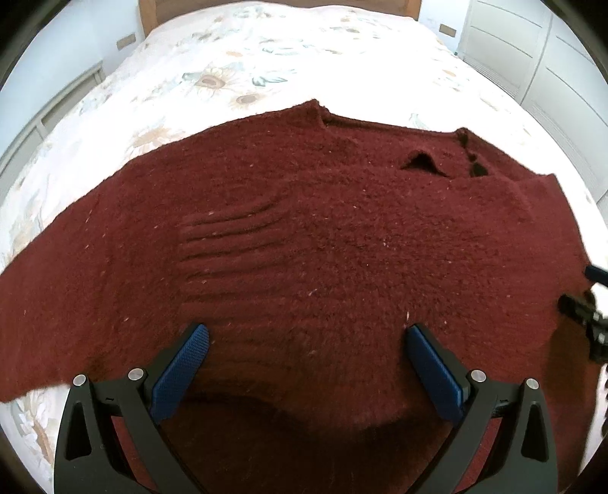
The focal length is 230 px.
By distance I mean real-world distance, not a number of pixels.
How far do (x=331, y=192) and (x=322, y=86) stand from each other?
207 mm

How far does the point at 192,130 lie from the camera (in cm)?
19.4

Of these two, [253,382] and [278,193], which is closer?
[253,382]

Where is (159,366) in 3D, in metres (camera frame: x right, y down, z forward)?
(-0.055, 0.041, 0.069)

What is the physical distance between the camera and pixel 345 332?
10.9 centimetres

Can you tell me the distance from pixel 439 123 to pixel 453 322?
0.254 metres

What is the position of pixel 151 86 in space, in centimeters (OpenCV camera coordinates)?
(-30.4, -33.8, 29.2)

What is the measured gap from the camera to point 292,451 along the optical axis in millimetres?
81

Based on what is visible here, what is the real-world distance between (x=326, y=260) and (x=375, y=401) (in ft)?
0.256

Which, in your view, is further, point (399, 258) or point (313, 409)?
point (399, 258)

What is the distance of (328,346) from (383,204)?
0.096m

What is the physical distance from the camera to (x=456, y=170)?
0.173m

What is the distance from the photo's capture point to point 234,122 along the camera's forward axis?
17.7cm

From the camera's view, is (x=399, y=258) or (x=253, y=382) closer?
(x=253, y=382)

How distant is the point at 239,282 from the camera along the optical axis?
0.119 m

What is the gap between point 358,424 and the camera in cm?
8.8

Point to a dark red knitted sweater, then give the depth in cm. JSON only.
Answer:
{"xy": [304, 247], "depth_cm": 12.9}

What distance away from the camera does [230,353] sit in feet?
0.335
